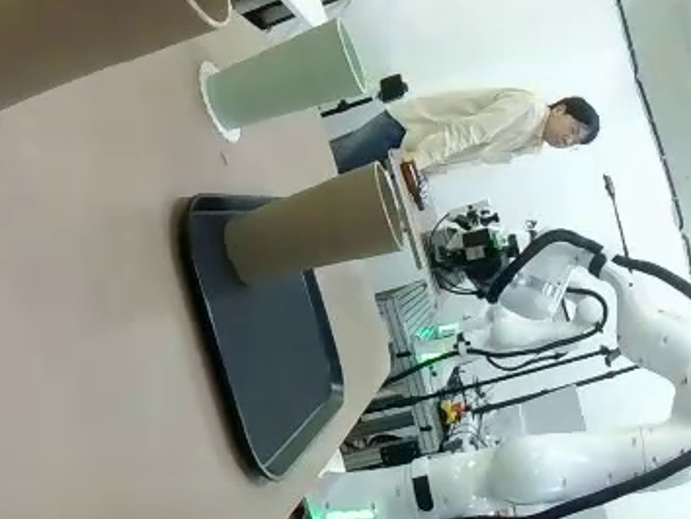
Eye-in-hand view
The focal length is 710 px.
Of the mint cup at pixel (291, 75) and the beige cup at pixel (57, 0), the one in front from the camera's view is the beige cup.
Of the black tray at pixel (274, 352) and the surface at (461, 354), the one in front from the camera's view is the black tray at pixel (274, 352).
Of the surface at (104, 313) and the surface at (231, 32), the one in front from the camera's view is the surface at (104, 313).
Of the surface at (446, 492) and the surface at (268, 502), the one in front from the camera's view is the surface at (268, 502).
Of the surface at (84, 498) and the surface at (182, 397), the one in front from the camera's view is the surface at (84, 498).
As the crow flies, the surface at (461, 354) to the beige cup at pixel (57, 0) is 260.7 centimetres.
